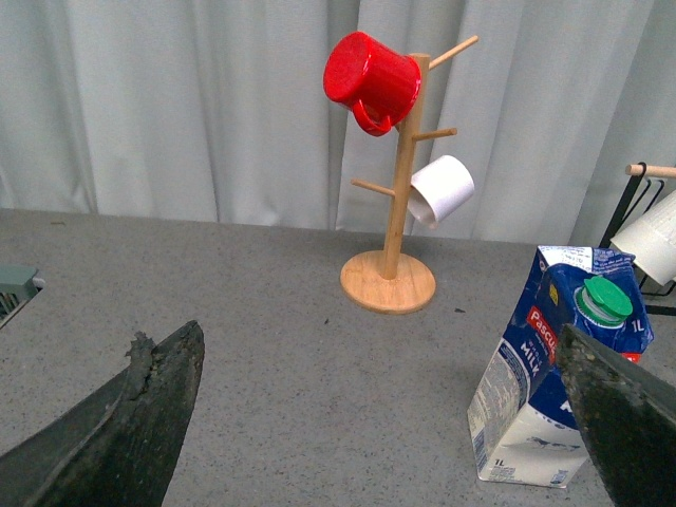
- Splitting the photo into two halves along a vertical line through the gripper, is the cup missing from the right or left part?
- left
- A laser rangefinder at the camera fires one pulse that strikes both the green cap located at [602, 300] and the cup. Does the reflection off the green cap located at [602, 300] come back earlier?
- yes
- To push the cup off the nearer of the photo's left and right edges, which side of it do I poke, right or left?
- left
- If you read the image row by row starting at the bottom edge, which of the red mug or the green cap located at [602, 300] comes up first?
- the green cap
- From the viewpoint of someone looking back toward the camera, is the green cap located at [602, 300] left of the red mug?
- yes
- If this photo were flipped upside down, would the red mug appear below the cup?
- yes
